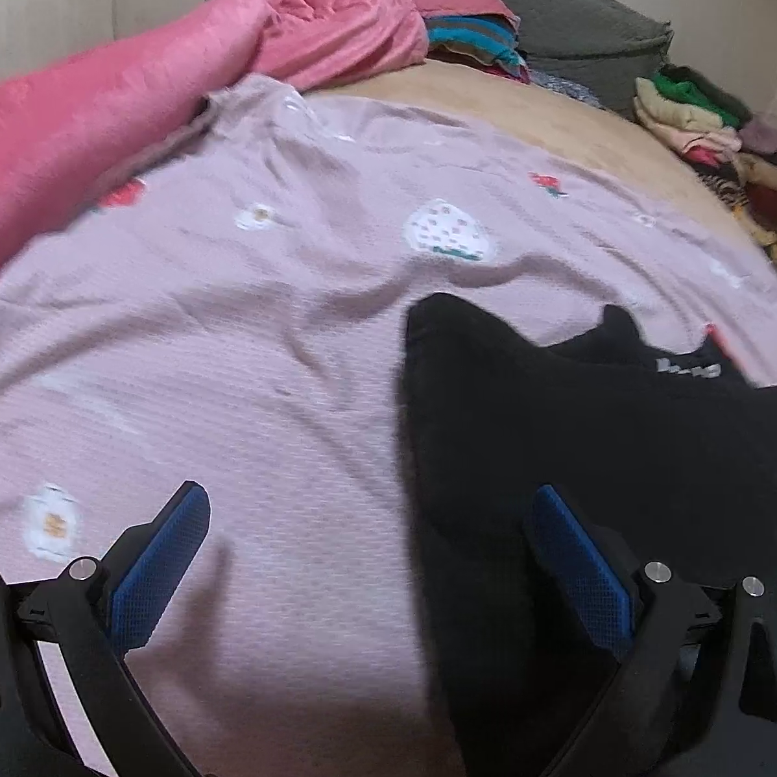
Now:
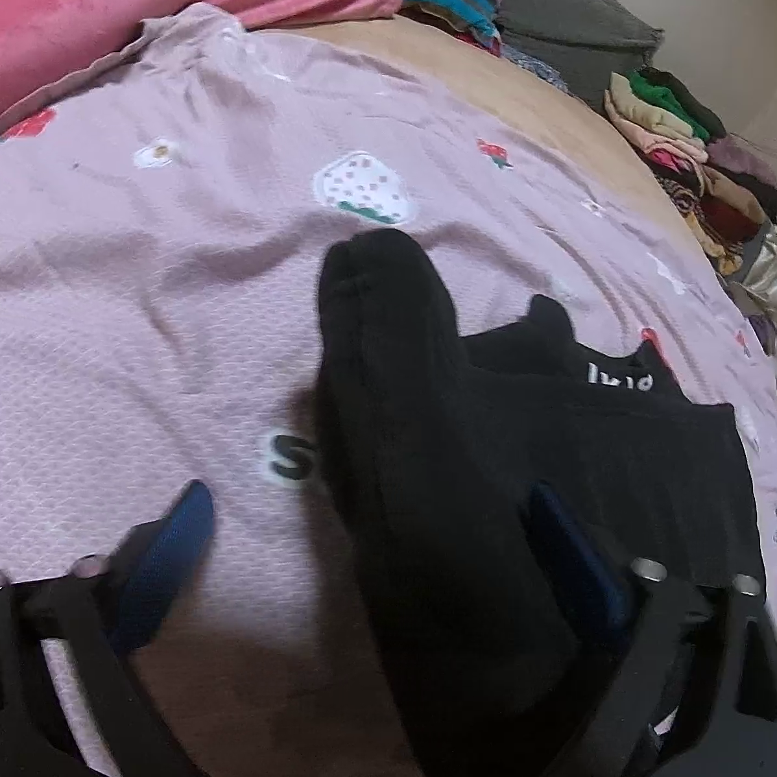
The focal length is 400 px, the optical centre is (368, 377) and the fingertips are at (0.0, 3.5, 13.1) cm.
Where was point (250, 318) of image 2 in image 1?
[379, 348]
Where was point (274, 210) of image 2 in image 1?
[380, 258]
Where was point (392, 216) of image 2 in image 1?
[476, 254]
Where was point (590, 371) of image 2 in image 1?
[658, 364]
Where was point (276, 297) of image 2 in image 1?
[397, 330]
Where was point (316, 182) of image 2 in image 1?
[407, 231]
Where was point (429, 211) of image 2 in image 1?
[505, 246]
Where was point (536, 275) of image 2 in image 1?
[605, 289]
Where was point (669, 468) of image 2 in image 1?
[741, 445]
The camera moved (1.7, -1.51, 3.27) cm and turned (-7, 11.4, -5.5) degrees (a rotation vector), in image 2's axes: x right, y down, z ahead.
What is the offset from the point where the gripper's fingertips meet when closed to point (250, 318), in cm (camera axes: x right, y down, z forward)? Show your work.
Match in image 1: (379, 348)
Lens distortion: too large to triangulate
Depth by eye ≈ 15.5 cm
Right of the camera ≈ -4.8 cm
Down from the camera ≈ -2.3 cm
From the fingertips = (right, down, depth) − fingertips = (-4.8, -2.3, 15.5) − (0.0, 3.5, 13.1) = (-4.8, -5.8, 2.4) cm
Between the fingers? no
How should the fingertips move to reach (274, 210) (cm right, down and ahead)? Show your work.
Match in image 1: (380, 258)
Lens distortion: too large to triangulate
Depth by eye ≈ 16.5 cm
Right of the camera ≈ -4.2 cm
Down from the camera ≈ -7.5 cm
From the fingertips = (right, down, depth) − fingertips = (-4.2, -7.5, 16.5) − (0.0, 3.5, 13.1) = (-4.2, -11.0, 3.4) cm
Between the fingers? no
